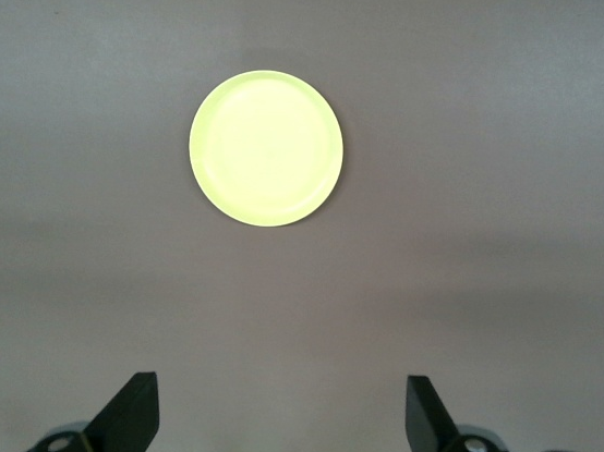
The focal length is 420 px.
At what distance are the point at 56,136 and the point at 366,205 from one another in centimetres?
39.7

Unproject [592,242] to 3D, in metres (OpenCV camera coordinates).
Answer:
(0.371, 0.021, 0.522)

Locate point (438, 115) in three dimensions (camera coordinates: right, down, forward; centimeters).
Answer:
(16.4, -13.2, 50.0)

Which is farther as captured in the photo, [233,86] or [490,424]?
[490,424]

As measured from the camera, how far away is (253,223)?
1.742 ft

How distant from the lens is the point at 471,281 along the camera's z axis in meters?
0.543

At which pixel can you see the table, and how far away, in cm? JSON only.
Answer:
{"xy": [279, 400], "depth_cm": 59.9}

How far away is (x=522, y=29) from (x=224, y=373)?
1.893 feet

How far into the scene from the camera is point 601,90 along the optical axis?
48.3 cm

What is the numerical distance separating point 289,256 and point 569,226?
0.358 meters

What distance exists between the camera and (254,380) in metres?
0.594

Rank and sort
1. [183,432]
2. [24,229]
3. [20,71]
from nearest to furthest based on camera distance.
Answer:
[20,71] < [24,229] < [183,432]

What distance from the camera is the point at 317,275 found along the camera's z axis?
1.816ft

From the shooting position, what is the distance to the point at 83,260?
1.863ft

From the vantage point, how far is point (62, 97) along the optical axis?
0.522 m

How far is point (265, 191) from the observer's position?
52.7 centimetres

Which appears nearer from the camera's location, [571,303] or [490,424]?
[571,303]

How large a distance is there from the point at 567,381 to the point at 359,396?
290 millimetres
